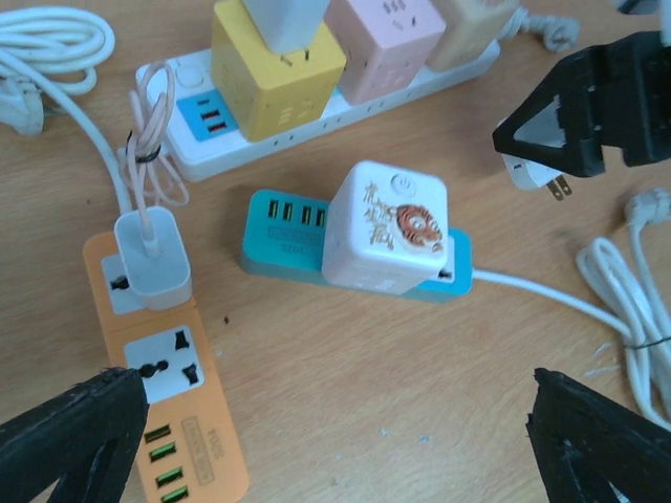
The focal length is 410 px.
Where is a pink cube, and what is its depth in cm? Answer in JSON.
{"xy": [388, 39], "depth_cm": 25.3}
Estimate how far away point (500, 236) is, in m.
0.343
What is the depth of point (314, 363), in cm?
27.0
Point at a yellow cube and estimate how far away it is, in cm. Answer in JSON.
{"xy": [274, 93], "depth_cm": 22.7}
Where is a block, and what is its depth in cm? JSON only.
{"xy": [385, 236], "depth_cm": 20.8}
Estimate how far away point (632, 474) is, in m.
0.061
